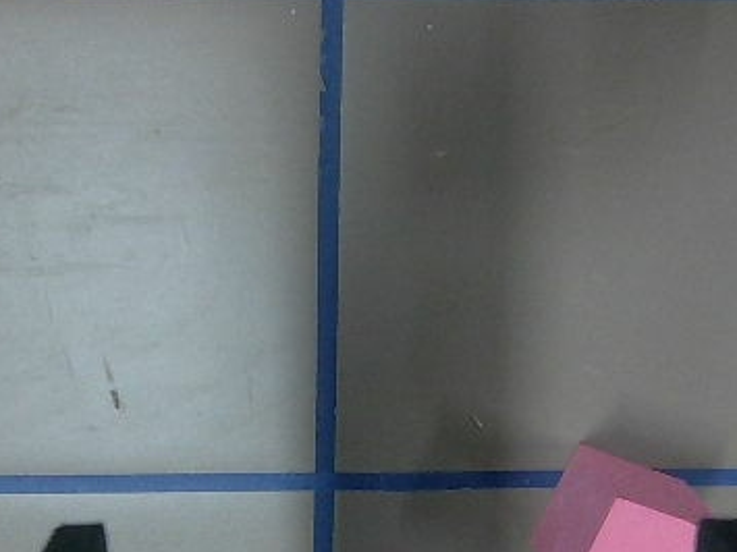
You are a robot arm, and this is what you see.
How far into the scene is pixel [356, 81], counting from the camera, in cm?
about 43.5 cm
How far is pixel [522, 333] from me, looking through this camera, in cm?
about 46.8 cm
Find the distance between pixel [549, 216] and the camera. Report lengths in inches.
about 17.9 in
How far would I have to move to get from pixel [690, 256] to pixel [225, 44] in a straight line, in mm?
about 237 mm
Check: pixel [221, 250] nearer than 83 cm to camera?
yes
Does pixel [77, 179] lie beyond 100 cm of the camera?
no
